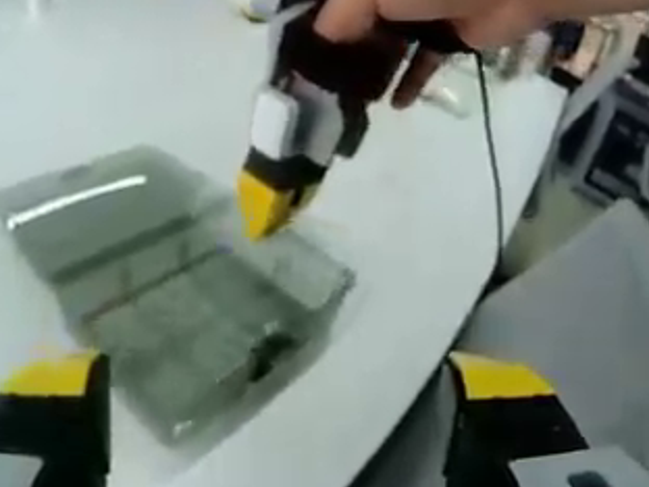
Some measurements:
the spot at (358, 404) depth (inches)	11.0
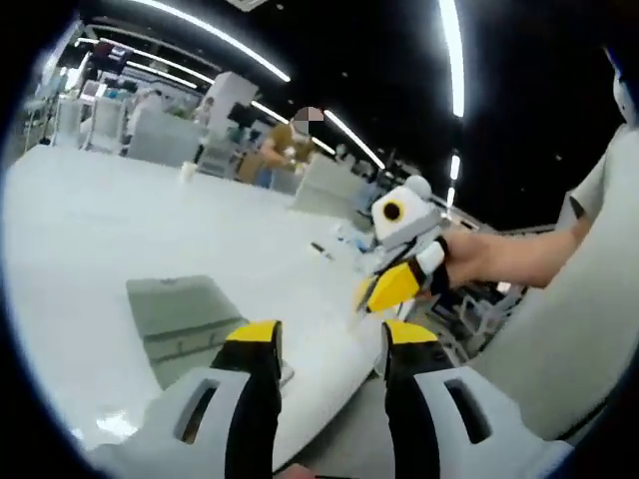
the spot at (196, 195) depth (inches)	27.6
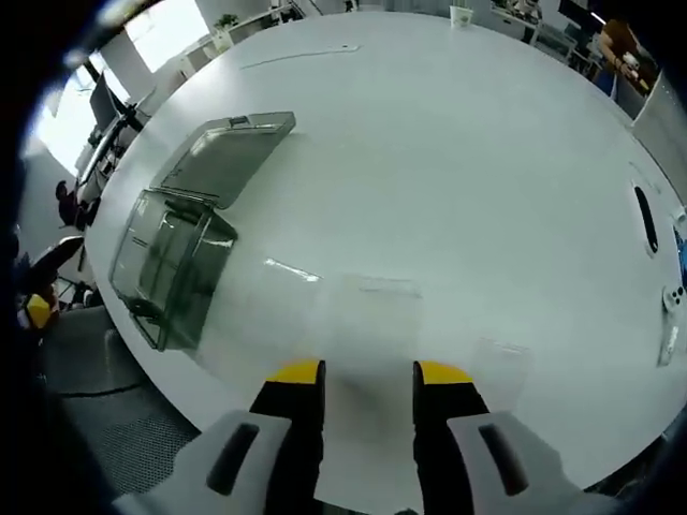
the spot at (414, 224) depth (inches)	6.2
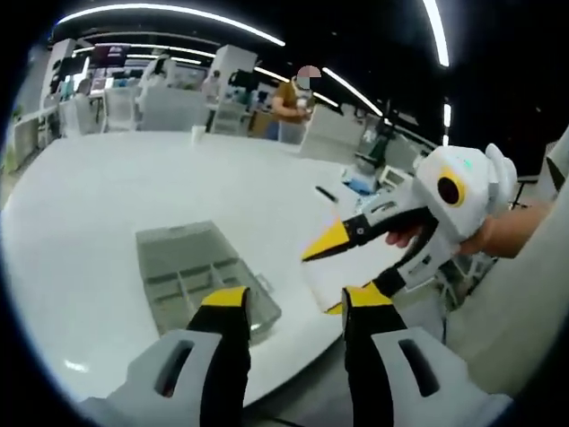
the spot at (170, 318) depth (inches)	8.0
